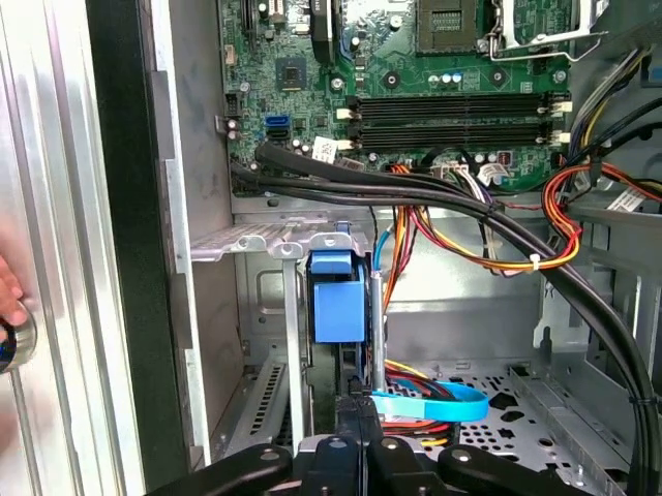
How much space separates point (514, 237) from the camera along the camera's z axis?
240 mm

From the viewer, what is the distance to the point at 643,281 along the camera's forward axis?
223 millimetres

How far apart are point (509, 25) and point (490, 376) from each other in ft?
0.868

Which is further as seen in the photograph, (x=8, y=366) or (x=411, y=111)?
(x=8, y=366)

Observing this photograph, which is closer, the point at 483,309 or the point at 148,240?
the point at 148,240

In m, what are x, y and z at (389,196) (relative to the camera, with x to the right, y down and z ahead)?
(0.034, -0.033, 0.240)

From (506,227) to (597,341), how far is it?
145mm

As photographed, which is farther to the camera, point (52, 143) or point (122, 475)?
point (122, 475)

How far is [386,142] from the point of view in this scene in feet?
0.961

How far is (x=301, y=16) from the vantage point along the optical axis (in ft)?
0.936

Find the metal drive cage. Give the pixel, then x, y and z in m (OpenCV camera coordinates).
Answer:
[263,242], at (-0.028, -0.004, 0.170)

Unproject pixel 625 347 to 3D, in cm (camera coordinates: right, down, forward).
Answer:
(15.0, 4.9, 20.7)

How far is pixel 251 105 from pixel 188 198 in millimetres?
101

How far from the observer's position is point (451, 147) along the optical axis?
290 mm

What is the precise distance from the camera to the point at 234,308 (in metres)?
0.319

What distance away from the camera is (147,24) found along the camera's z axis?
14.5 cm

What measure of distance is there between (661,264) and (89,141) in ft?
1.291

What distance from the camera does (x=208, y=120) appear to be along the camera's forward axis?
267 millimetres

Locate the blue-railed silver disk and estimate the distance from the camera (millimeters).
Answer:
[340,311], 175 millimeters
